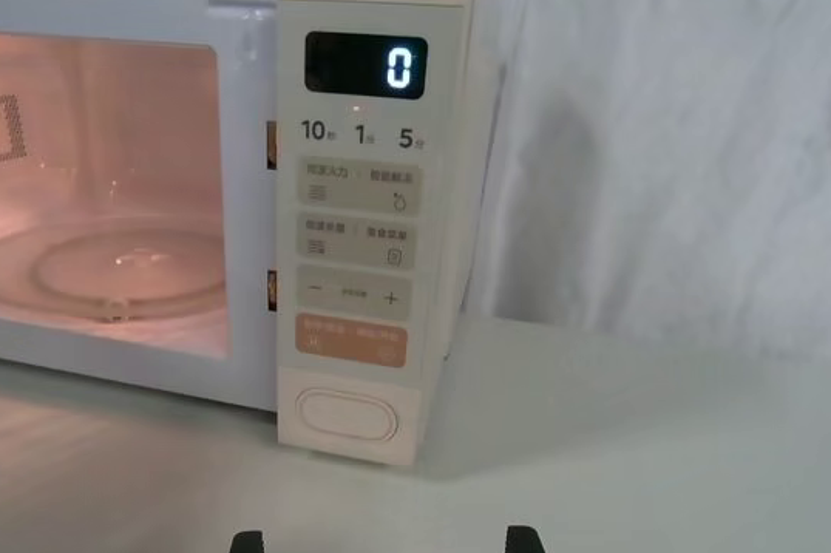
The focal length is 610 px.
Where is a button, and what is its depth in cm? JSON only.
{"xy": [349, 413], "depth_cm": 33.4}
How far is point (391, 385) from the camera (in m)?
0.320
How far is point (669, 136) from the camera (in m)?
0.546
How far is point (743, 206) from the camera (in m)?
0.554
